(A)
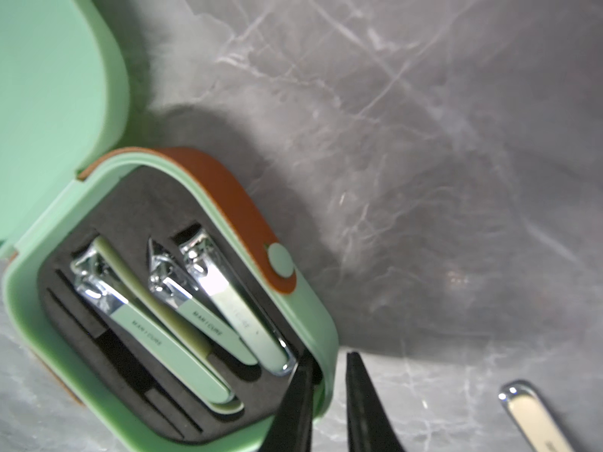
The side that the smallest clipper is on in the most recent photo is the left.
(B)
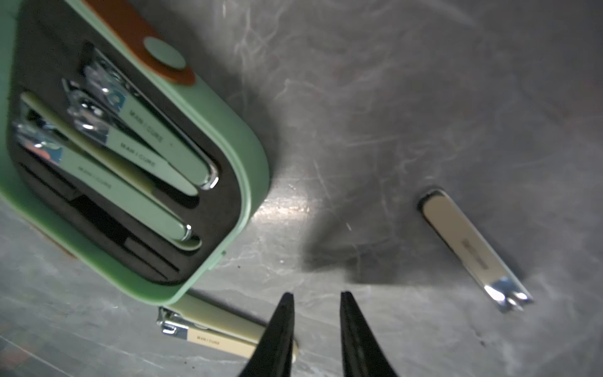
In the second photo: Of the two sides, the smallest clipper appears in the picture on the right.
